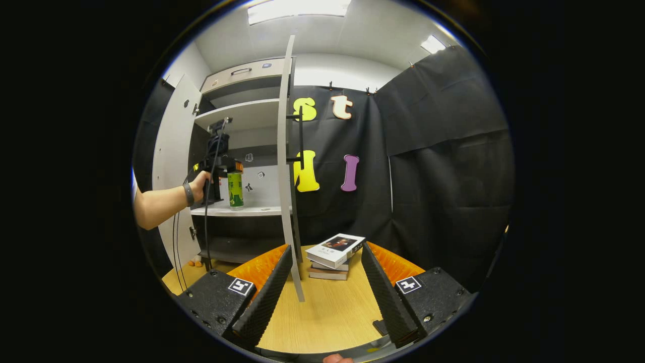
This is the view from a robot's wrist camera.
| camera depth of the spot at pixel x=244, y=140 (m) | 0.788 |
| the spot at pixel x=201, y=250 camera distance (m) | 0.553 |
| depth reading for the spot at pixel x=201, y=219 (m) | 0.624 |
